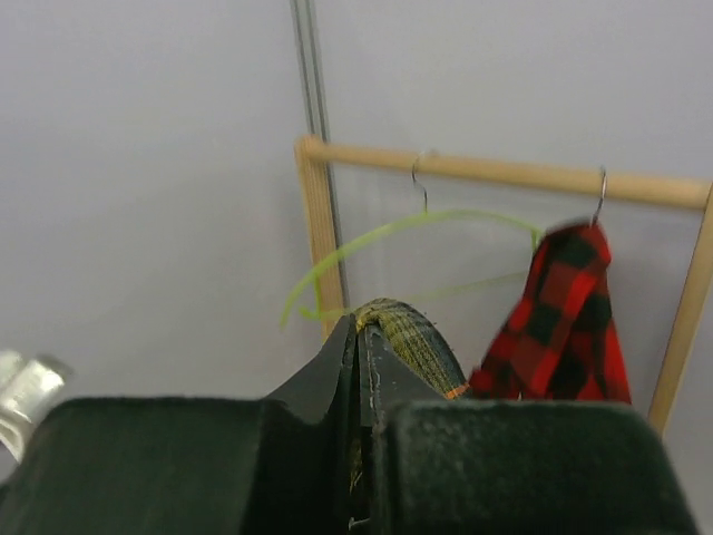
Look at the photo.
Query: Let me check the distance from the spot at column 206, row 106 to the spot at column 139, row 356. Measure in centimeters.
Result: 41.8
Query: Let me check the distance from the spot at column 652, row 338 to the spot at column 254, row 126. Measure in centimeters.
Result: 69.9
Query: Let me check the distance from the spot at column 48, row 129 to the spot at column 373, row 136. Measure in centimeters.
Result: 48.8
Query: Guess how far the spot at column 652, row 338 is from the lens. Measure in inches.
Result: 22.9
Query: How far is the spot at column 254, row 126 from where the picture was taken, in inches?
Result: 30.1
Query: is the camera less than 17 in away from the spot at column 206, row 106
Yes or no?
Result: no
